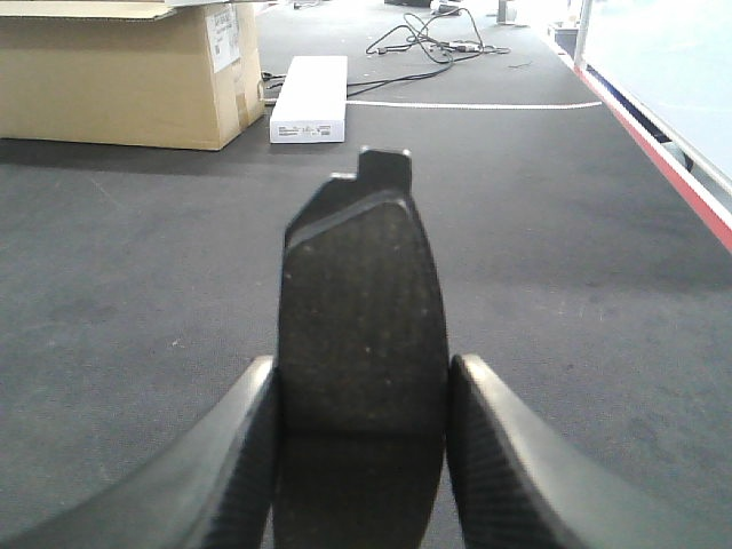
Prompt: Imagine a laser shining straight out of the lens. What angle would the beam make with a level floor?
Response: about 32 degrees

